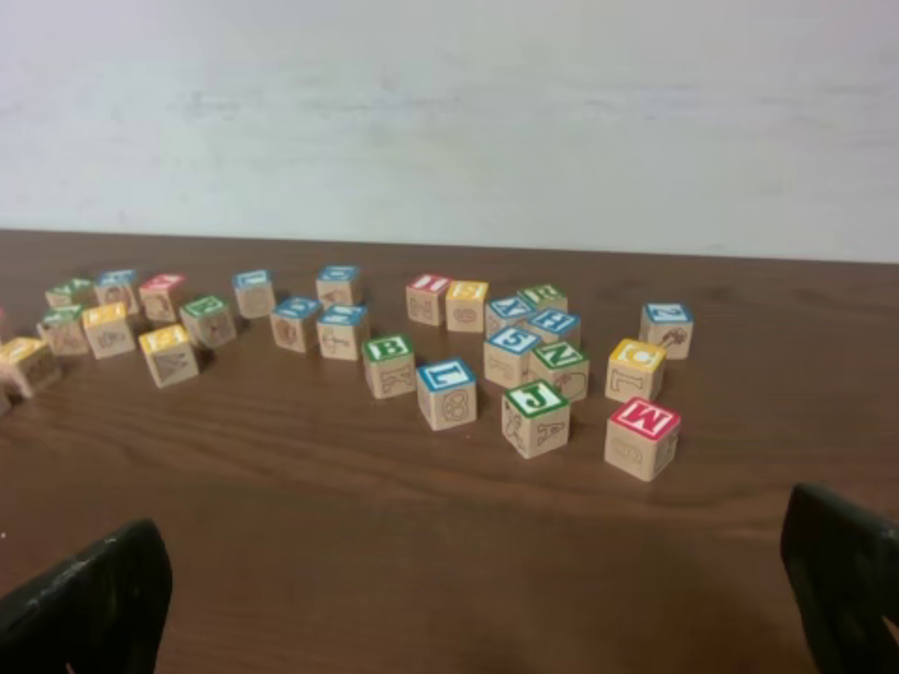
> Could you figure out which of the wooden block @ (x=641, y=427) and the yellow block @ (x=637, y=354) is farther away?
[A] the yellow block [B] the wooden block
A
> The wooden block @ (x=641, y=427) less wide than 2 cm?
[A] Yes [B] No
B
> The yellow block @ (x=637, y=354) is how far from the wooden block @ (x=641, y=427)?
[A] 10.5 cm [B] 14.8 cm [C] 7.4 cm [D] 5.2 cm
C
